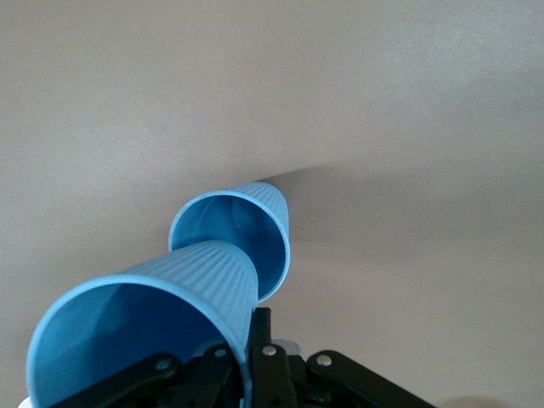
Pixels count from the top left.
Estimate the true distance between the standing cup at pixel (242, 226) and the held cup at pixel (153, 314). (in cm)

13.3

what depth is the held cup at pixel (153, 314) at
(in cm)

18.4

i need the depth for the standing cup at pixel (242, 226)
(in cm)

30.4

How far from the camera would you say the spot at (501, 147) is, in cm?

26.8

how far away is the spot at (116, 87) from the spot at (520, 273)
(in cm)

40.5

I want to know how far the spot at (99, 233) is from the camera. (in cm)

34.8

Find the distance between the spot at (461, 103) and the camera. (in cm)

26.4

